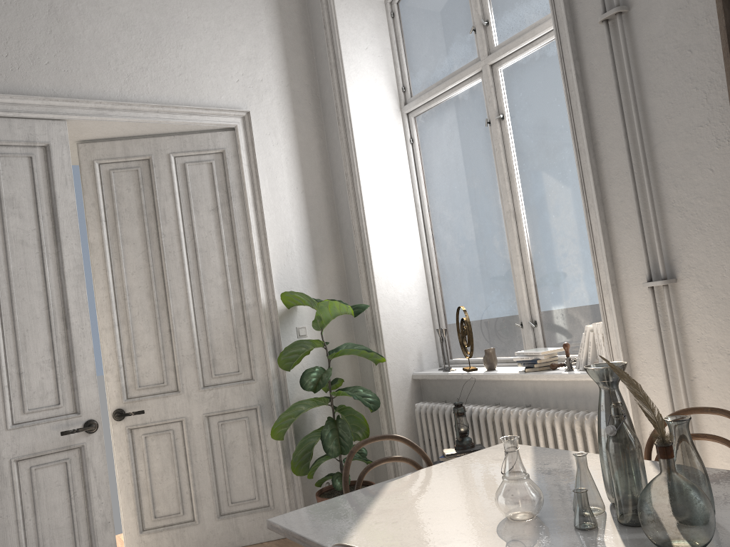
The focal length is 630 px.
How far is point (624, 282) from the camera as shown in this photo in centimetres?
279

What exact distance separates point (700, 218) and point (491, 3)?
7.10 feet

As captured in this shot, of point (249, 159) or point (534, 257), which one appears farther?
point (249, 159)

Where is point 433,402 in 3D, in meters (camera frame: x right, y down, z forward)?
(0.48, 0.86, 4.41)

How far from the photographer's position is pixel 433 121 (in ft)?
14.8

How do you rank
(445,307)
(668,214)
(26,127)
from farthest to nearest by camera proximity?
(445,307) → (26,127) → (668,214)

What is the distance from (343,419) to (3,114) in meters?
2.67

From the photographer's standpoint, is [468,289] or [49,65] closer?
[49,65]

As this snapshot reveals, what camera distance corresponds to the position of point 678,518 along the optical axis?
1.34 meters

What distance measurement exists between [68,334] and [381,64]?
2843 millimetres

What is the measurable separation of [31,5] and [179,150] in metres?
1.18

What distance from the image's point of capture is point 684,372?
2598 mm

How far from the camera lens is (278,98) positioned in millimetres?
4599

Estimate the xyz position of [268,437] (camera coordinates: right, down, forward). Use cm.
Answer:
(-65, 107, 426)

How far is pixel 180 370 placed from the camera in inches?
165

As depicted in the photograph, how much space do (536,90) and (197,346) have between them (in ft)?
8.86

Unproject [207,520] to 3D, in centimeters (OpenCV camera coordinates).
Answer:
(-104, 159, 415)

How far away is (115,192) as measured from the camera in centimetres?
424

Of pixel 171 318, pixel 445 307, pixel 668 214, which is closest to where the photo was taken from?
pixel 668 214

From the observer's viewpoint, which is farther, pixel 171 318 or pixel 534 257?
pixel 171 318

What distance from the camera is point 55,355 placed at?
3.62m

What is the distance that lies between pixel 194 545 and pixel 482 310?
2.45m

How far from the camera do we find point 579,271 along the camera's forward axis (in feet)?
11.8
